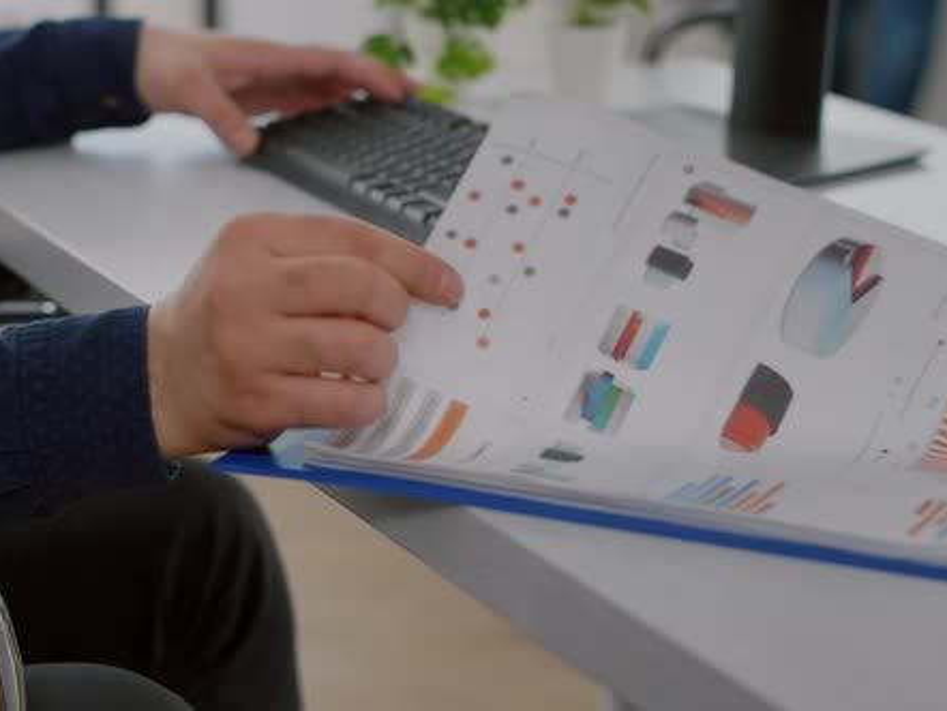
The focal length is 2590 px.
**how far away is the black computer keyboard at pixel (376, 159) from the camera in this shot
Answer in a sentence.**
The range from the camera to the black computer keyboard at pixel (376, 159) is 185.6 centimeters.

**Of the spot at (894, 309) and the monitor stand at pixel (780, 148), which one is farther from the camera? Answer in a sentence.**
Of the two, the monitor stand at pixel (780, 148) and the spot at (894, 309), the farther is the monitor stand at pixel (780, 148).

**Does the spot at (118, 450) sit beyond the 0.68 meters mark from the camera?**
yes

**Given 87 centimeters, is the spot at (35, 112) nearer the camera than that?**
no

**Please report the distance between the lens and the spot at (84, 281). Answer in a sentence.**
The spot at (84, 281) appears at a camera distance of 171.7 centimeters.

